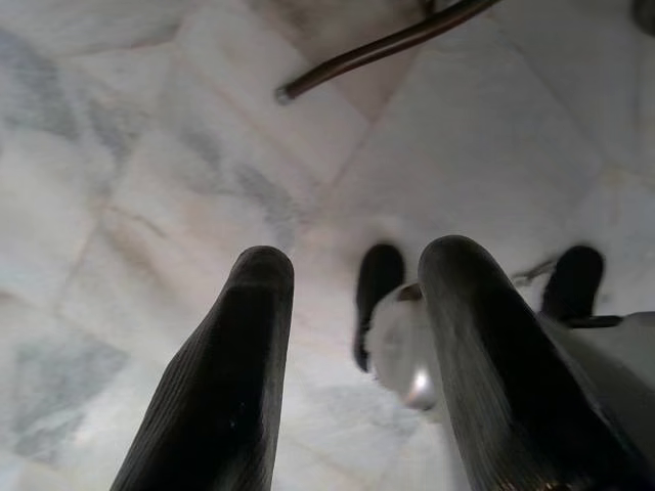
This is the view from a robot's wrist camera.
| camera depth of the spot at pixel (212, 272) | 25.4 inches |
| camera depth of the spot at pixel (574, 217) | 24.9 inches |
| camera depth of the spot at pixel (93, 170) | 24.8 inches |
